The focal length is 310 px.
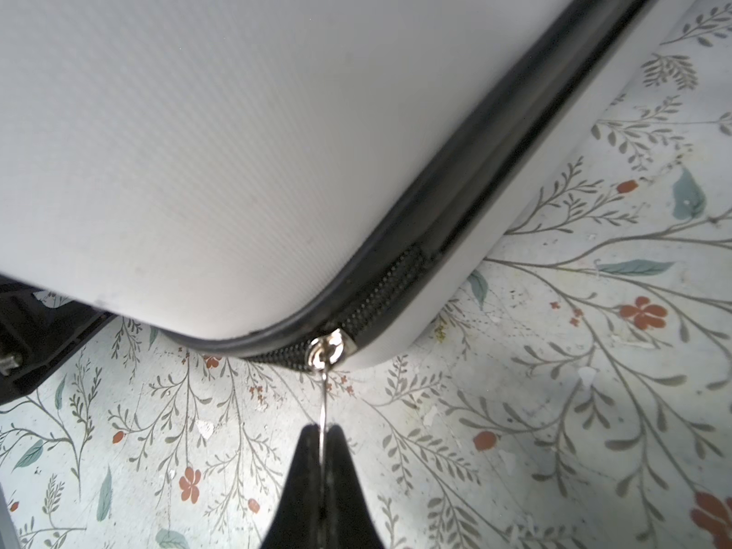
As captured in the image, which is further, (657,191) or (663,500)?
(657,191)

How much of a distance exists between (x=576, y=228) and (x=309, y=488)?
18.9 cm

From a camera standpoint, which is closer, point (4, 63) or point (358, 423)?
point (4, 63)

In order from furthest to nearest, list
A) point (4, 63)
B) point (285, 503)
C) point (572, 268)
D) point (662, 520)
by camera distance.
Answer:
point (572, 268) → point (662, 520) → point (285, 503) → point (4, 63)

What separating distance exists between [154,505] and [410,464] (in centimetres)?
16.6

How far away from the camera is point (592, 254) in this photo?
182 mm

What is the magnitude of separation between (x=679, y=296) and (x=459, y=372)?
0.10 m

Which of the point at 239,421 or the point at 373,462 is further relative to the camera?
the point at 239,421

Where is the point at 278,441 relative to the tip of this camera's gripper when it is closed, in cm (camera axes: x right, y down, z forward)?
(-3.9, 4.6, 8.8)

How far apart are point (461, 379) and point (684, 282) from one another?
110 mm

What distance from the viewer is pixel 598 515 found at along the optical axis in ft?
0.47

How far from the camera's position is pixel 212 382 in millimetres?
207

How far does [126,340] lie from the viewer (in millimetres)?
241

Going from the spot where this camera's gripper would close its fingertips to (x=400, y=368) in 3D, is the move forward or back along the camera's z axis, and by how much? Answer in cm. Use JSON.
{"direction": "forward", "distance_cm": 8.8}

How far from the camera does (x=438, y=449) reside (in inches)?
6.42

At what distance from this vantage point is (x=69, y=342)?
134 mm

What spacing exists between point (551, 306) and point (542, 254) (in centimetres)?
2.9

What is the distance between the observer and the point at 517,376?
0.17 m

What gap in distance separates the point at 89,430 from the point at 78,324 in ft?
0.47

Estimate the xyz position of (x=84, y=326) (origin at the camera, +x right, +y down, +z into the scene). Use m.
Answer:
(-0.140, 0.024, 0.135)

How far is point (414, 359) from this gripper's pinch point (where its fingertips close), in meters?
0.10

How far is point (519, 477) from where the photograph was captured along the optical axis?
15.3 centimetres

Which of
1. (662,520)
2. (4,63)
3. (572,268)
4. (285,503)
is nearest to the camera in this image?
(4,63)

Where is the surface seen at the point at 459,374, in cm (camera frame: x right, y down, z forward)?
(4.8, 5.0, 17.4)

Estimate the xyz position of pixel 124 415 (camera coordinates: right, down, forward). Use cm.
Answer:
(-18.5, 10.1, 21.4)

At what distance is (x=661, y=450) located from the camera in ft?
0.48

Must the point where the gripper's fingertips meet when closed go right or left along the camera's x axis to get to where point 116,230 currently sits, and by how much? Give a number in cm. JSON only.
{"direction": "left", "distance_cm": 2.6}
